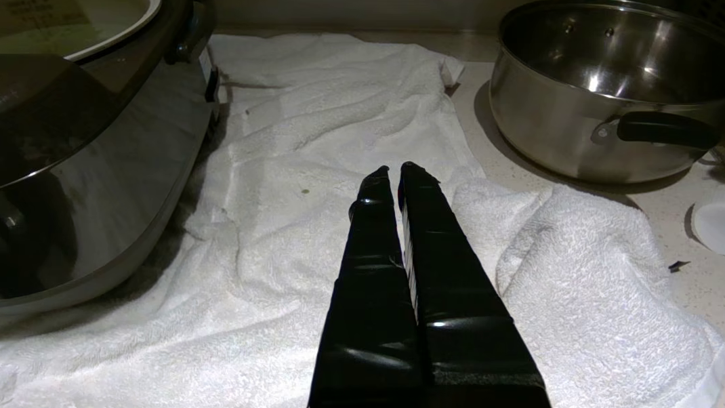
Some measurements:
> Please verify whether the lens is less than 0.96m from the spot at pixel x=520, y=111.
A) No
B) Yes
B)
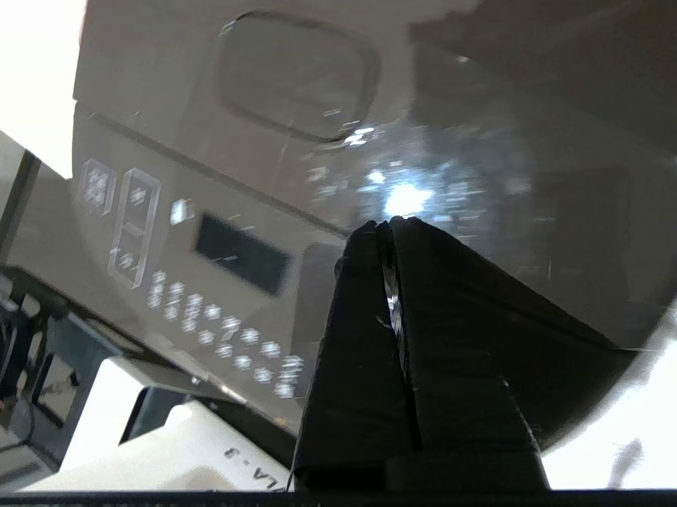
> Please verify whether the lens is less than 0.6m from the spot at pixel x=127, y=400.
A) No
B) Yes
B)
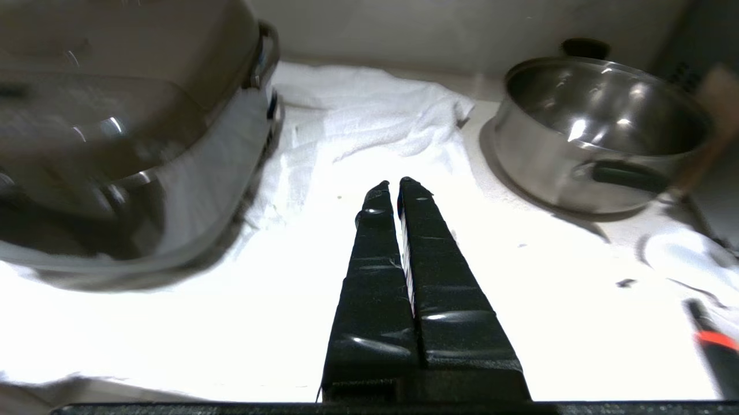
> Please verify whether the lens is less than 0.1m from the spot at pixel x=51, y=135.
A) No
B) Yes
A)
